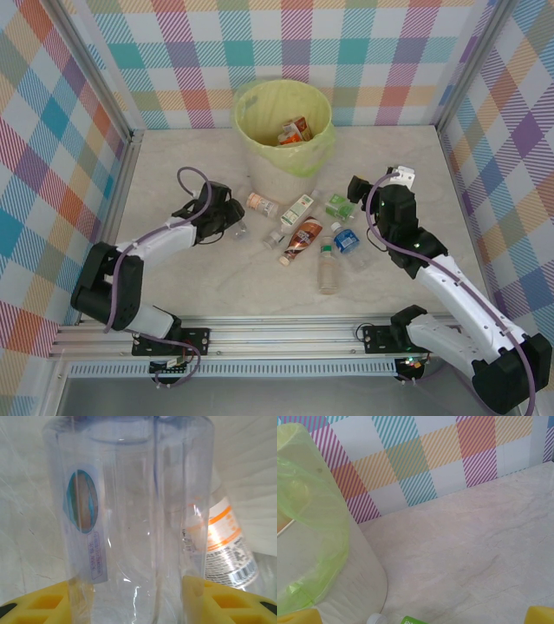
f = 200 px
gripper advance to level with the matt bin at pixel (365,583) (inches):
7.9
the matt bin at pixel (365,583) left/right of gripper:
left
